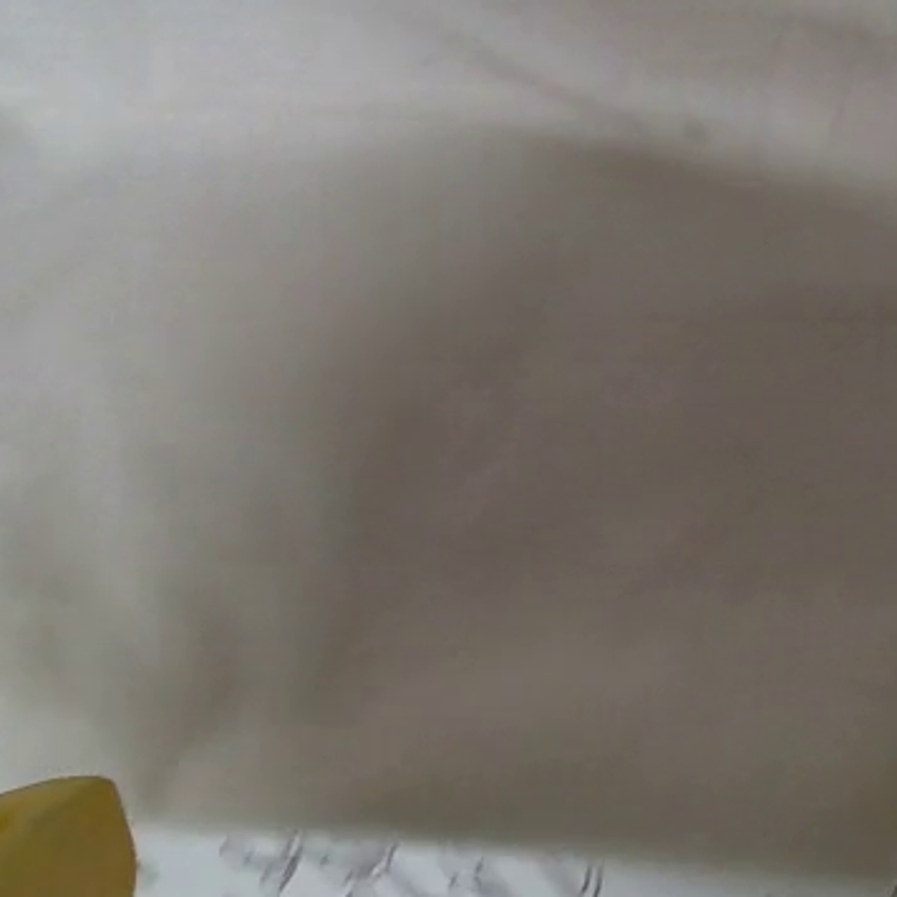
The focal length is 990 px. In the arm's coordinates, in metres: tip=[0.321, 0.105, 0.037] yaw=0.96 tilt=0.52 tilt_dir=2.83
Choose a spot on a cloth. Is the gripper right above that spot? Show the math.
Cloth: at (333, 361)
Going straight down, the gripper lands at: (568, 763)
Error right in the picture ≈ -0.027 m
Error up in the picture ≈ 0.047 m
Picture right, in the arm's axes = (cos(yaw), sin(yaw)) = (cos(0.96), sin(0.96)) = (0.574, 0.819)
Picture up, in the arm's axes = (-sin(yaw), cos(yaw)) = (-0.819, 0.574)
Move = error right × picture right + error up × picture up = -0.027 × (0.574, 0.819) + 0.047 × (-0.819, 0.574) = (-0.054, 0.005) m
Target = tip + move = (0.321, 0.105) + (-0.054, 0.005) = (0.267, 0.110) m
Distance to move = √((-0.054)² + 0.005²) = 0.054 m
Lined up (within 0.02 m)? 0.054 ≥ 0.02, so no
